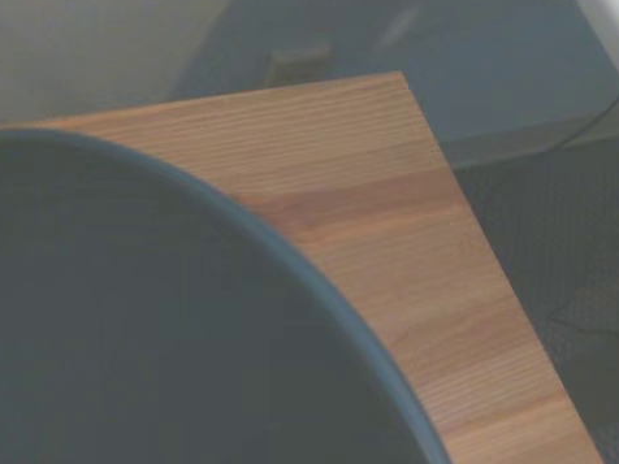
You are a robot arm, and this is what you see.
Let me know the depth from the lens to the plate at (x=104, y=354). About 18.9 centimeters.
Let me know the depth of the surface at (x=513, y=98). About 124.5 centimeters.
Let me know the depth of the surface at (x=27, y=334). About 19.9 centimeters.
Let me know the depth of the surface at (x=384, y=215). About 37.6 centimeters.
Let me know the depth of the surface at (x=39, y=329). About 19.7 centimeters.
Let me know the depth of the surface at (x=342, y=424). About 15.0 centimeters.
